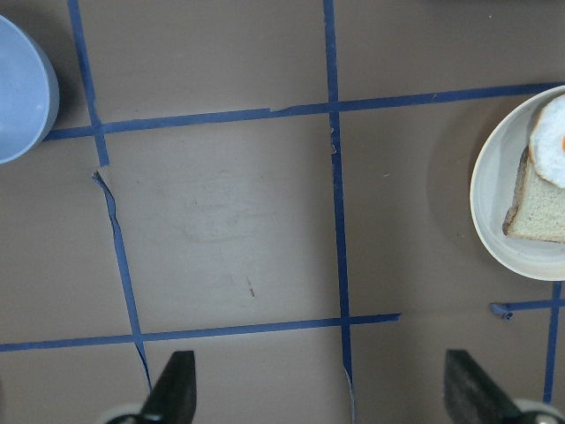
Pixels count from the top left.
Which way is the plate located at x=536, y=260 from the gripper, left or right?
right
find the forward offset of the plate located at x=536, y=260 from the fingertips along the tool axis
11.1 inches
